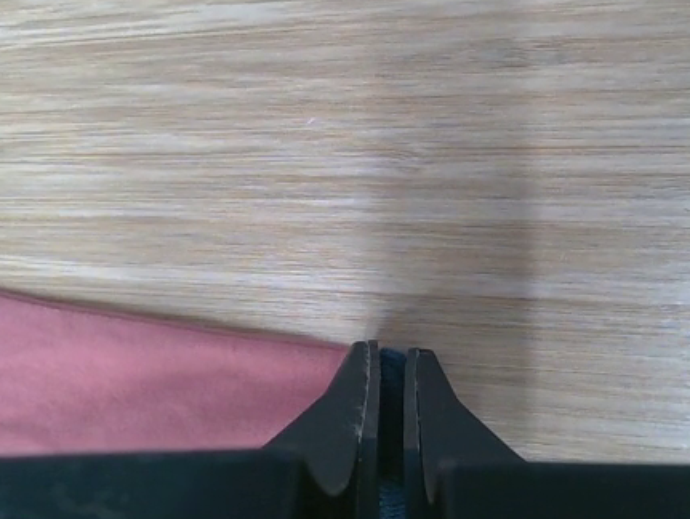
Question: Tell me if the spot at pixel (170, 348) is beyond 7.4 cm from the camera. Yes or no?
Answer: Yes

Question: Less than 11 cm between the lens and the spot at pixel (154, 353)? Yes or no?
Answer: No

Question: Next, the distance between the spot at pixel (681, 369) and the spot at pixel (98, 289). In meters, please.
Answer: Approximately 0.148 m

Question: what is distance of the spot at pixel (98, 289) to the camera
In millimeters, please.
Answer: Approximately 176 mm

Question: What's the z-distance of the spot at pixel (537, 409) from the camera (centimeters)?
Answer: Approximately 14.1 cm

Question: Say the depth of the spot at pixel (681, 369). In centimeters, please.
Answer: Approximately 12.9 cm

